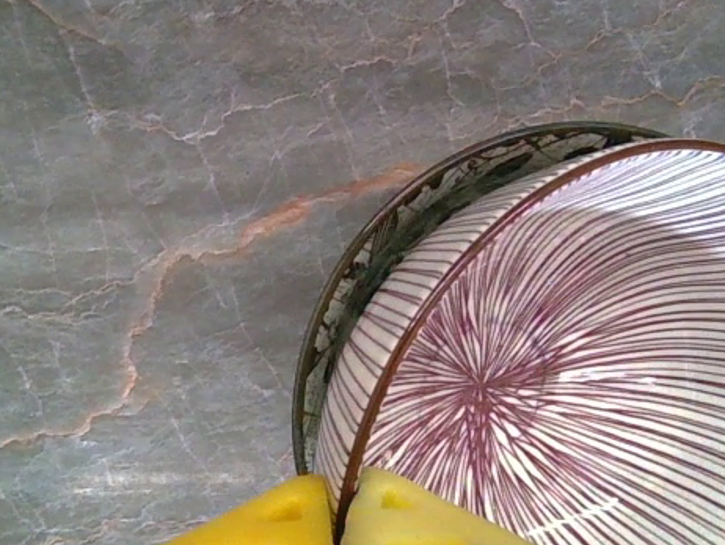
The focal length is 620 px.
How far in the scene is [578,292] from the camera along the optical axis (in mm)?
139

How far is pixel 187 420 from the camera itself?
6.87 inches

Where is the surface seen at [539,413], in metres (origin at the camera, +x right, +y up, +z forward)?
(0.042, -0.033, 0.147)

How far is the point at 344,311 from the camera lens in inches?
4.55

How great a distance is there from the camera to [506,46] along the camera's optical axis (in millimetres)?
176

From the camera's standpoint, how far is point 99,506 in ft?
0.570

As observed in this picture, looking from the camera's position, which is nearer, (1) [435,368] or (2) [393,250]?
(2) [393,250]

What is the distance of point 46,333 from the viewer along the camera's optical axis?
6.55 inches

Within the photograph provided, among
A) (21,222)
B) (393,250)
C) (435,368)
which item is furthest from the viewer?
(21,222)

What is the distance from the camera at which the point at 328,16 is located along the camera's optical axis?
6.61 inches

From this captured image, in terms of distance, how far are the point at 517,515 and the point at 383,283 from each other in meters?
0.073

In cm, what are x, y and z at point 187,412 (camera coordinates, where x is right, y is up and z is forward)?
(-5.0, -4.0, 17.4)

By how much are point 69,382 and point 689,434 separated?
0.519ft

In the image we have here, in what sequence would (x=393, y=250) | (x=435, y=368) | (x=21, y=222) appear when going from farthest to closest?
(x=21, y=222), (x=435, y=368), (x=393, y=250)

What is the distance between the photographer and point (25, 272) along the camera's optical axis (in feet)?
0.538

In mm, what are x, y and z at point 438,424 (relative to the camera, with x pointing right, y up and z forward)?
(17, -34, 138)

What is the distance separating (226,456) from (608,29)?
0.165 meters

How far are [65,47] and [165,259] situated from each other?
6.1 cm

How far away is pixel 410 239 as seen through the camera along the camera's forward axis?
114mm

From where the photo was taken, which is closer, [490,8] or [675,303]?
[675,303]

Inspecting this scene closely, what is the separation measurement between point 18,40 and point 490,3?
127mm

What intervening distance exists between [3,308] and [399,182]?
0.375 feet
